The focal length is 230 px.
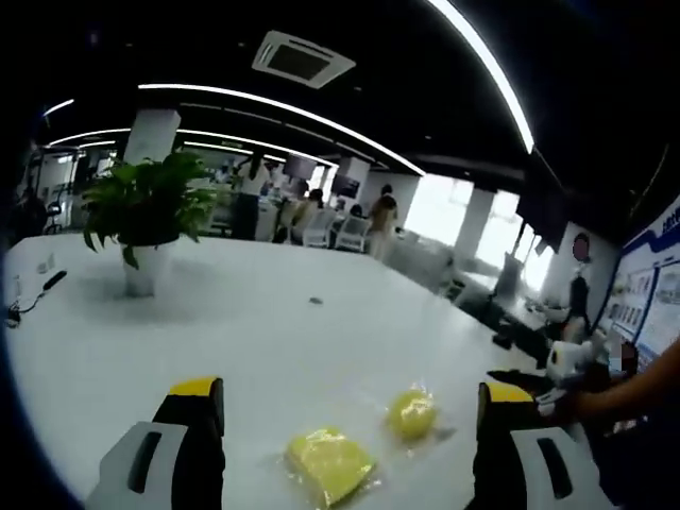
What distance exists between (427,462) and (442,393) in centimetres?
18.5

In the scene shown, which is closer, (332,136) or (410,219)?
(332,136)

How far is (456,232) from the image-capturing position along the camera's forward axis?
4641 mm

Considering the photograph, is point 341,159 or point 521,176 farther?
point 341,159

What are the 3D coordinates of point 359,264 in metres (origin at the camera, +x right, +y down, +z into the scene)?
(0.044, -0.075, 1.197)

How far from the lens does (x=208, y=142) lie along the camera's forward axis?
13.310 feet

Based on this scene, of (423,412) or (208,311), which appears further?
(208,311)

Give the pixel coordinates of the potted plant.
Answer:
(143, 218)

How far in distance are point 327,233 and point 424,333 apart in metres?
2.709

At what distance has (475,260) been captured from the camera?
169.81 inches

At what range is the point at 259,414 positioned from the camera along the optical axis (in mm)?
252

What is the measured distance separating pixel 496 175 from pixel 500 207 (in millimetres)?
802

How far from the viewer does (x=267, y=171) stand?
7.806ft

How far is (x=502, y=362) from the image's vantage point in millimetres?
582

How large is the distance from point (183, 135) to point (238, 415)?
6243 millimetres

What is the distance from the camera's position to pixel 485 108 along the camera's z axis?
1.905m

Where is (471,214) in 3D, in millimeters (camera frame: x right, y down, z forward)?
(2684, -1438, 4400)

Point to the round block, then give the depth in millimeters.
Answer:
(412, 412), 288 millimeters

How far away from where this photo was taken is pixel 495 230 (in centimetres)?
402.2

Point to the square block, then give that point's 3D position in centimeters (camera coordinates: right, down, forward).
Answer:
[328, 463], at (-2.4, 19.9, 18.1)
